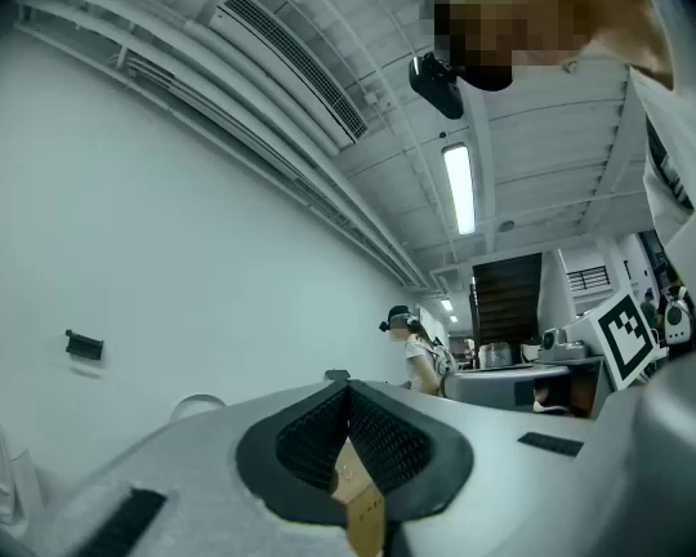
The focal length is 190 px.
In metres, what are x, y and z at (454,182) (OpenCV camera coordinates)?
(0.930, -0.845, 1.501)

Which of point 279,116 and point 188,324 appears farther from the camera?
point 279,116

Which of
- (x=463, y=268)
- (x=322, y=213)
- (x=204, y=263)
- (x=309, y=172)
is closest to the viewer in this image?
(x=204, y=263)

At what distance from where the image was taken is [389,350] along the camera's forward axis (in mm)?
2969

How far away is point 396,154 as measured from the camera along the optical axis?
166.0 centimetres

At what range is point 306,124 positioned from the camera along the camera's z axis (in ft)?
3.810

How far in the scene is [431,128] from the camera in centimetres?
136.8

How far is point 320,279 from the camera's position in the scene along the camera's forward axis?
1886 millimetres

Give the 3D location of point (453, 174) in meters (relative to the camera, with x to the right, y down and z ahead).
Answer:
(0.880, -0.874, 1.424)

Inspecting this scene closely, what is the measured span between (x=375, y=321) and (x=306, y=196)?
73.63 inches

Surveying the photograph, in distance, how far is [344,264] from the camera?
233.3 centimetres

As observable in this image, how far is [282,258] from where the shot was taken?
1.540 meters

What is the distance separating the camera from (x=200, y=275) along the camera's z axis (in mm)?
971

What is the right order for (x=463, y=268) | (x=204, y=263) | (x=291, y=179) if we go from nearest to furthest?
(x=204, y=263), (x=291, y=179), (x=463, y=268)

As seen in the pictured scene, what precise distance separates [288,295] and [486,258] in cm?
323.8

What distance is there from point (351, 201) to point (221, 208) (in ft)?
3.978

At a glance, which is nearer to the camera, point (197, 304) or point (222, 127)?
point (197, 304)

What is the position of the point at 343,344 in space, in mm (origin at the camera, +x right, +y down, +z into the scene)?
(-46, 695, 1973)

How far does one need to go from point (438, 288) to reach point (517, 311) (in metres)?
1.807

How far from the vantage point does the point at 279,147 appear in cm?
122.2

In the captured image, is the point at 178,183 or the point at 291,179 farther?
the point at 291,179

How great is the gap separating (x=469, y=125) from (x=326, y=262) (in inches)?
73.08

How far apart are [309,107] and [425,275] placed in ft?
11.433
